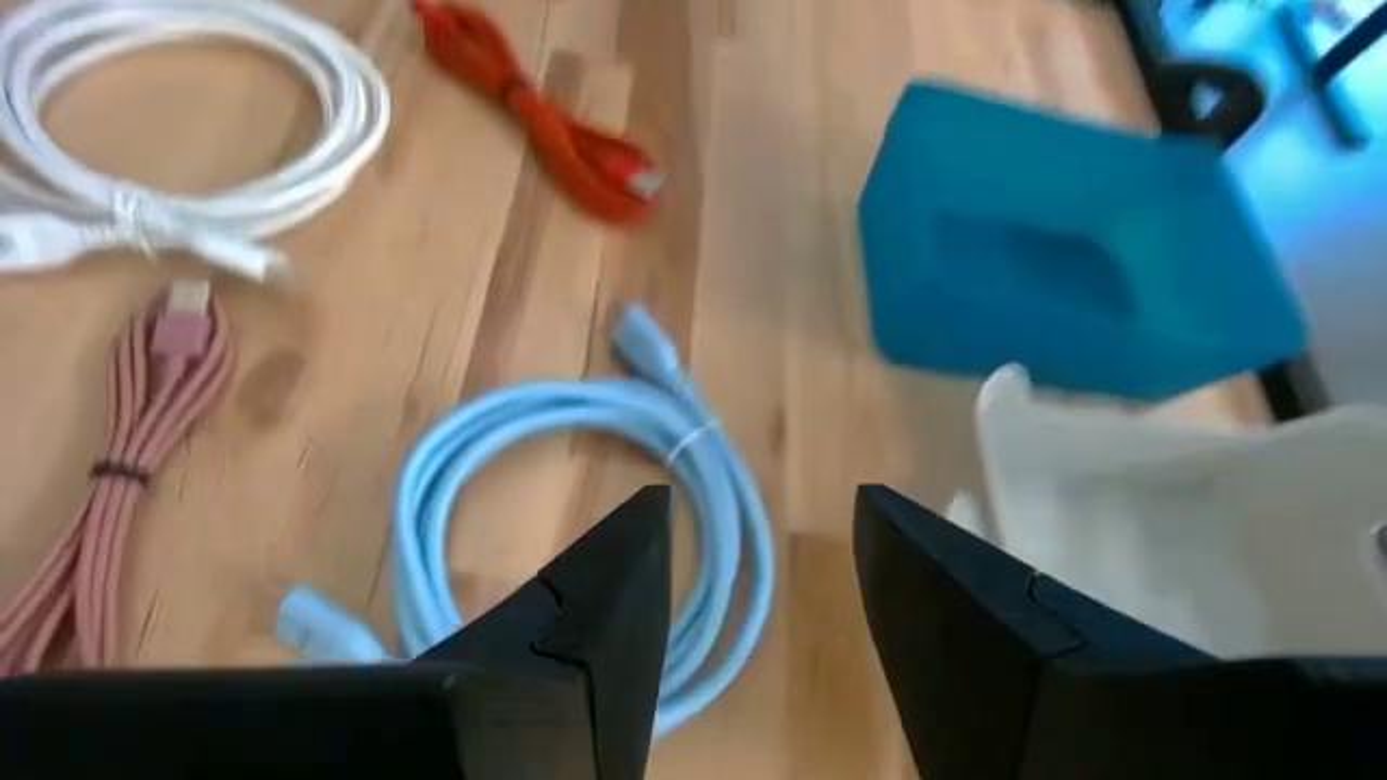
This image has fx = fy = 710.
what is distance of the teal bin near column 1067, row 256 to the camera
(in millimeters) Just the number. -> 386
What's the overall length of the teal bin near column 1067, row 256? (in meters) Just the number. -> 0.193
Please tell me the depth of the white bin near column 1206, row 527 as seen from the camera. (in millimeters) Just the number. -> 313
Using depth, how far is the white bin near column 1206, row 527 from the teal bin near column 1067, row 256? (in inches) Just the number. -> 6.1
